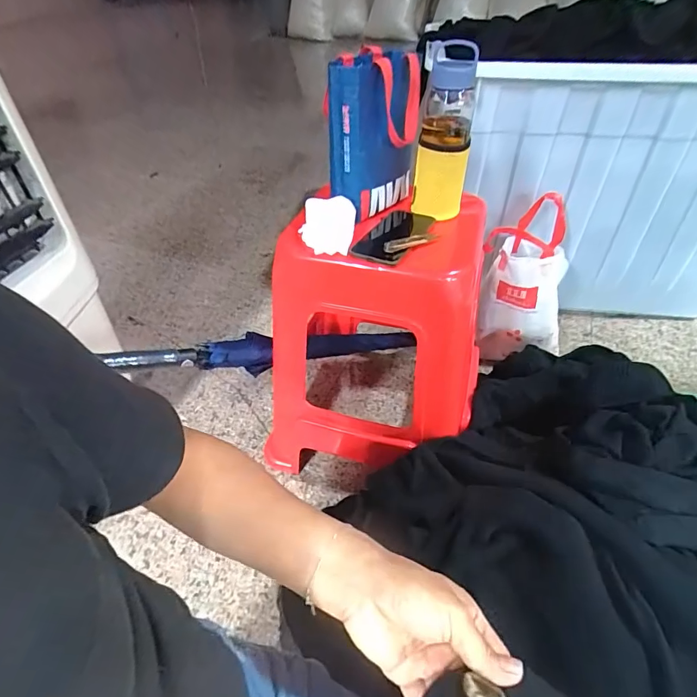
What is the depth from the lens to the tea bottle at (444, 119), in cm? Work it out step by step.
Opposite edges: (457, 39), (435, 221)
Actual span across the line of sight: about 28.2 cm
Span in the image = sqrt((457 - 435)^2 + (221 - 39)^2) = 183 px
Focal length: about 430 px
Depth = focal length * actual span / span in the image = 430 * 28.2 / 183 = 66.3 cm
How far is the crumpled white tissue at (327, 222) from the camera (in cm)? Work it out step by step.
Opposite edges: (331, 197), (331, 255)
Actual span across the line of sight: about 8.9 cm
Span in the image = 255 - 197 = 58 px
Depth = focal length * actual span / span in the image = 430 * 8.9 / 58 = 66.0 cm
